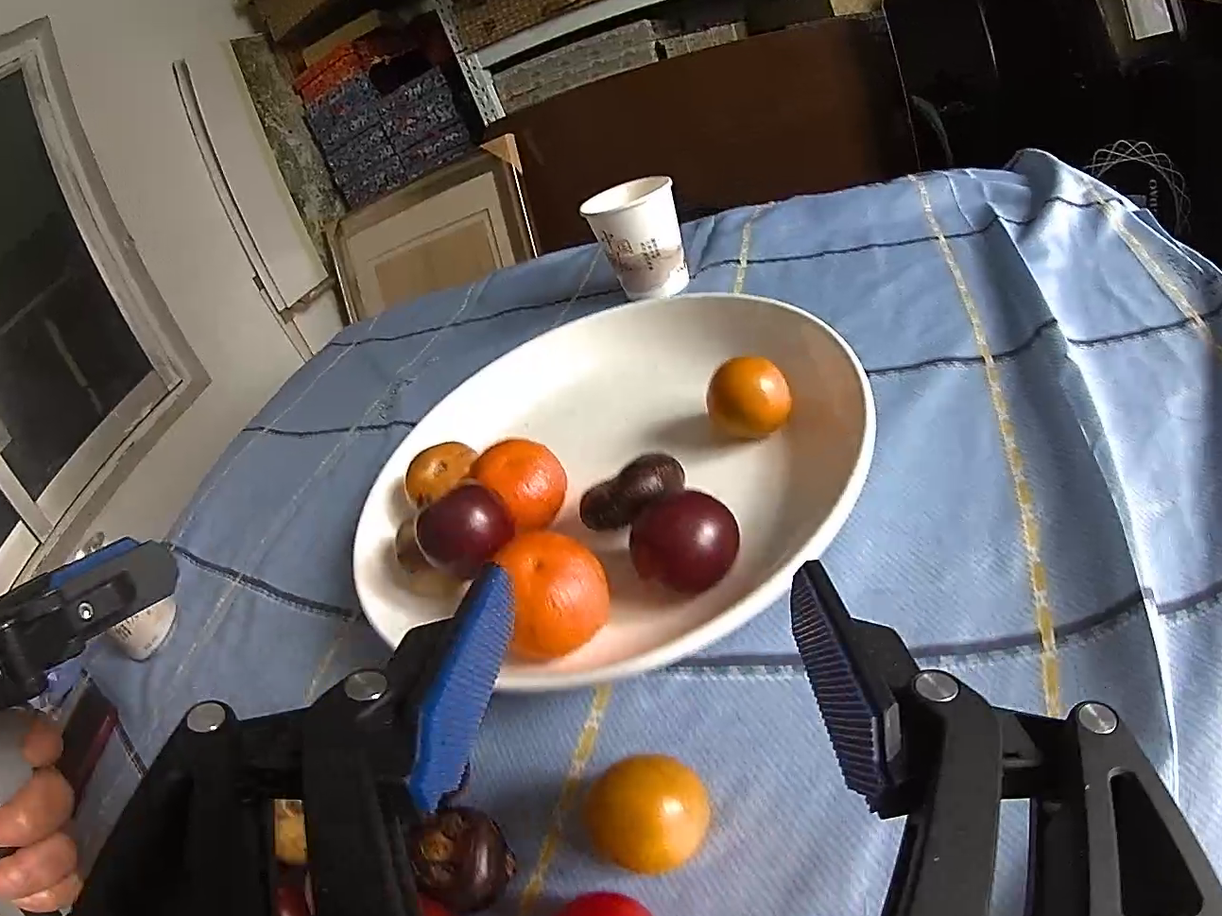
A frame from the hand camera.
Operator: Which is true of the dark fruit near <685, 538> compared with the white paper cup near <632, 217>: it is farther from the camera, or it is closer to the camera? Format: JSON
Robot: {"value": "closer"}
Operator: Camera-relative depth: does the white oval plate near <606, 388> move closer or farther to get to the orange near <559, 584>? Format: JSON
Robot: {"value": "closer"}
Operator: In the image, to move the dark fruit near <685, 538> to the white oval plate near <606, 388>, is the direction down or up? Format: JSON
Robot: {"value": "up"}
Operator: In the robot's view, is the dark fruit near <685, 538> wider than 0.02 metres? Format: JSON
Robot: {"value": true}
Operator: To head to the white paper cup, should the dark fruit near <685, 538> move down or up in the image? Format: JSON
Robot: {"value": "up"}
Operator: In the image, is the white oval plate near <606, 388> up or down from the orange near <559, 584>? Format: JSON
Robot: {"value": "up"}
